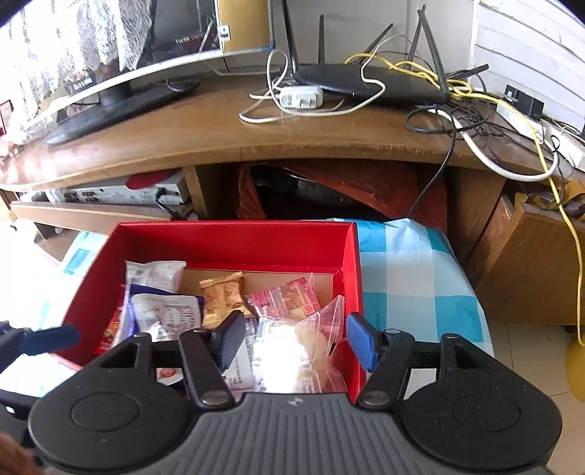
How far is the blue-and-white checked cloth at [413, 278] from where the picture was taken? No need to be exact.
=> 28 cm
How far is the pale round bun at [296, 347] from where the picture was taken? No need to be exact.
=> 17 cm
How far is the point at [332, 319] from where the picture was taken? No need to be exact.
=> 17 cm
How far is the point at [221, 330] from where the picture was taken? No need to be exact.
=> 10 cm
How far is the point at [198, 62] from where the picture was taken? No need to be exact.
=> 54 cm
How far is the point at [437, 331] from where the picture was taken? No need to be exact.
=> 24 cm
